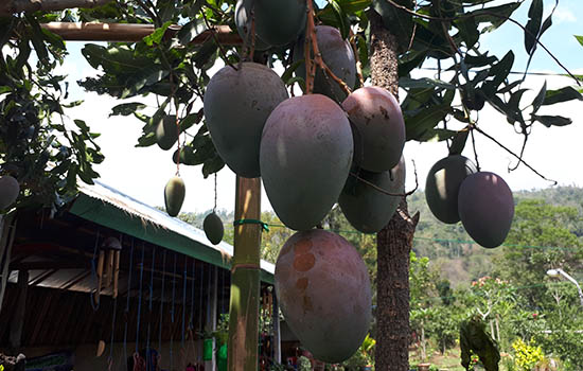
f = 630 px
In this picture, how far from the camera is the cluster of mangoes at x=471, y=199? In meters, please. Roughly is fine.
0.95 m
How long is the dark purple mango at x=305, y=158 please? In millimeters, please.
153 mm
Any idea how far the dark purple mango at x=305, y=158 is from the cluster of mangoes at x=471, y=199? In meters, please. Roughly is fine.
0.36 m
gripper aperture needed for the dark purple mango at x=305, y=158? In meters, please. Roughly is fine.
0.10 m
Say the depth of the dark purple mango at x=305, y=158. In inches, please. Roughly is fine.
28 in
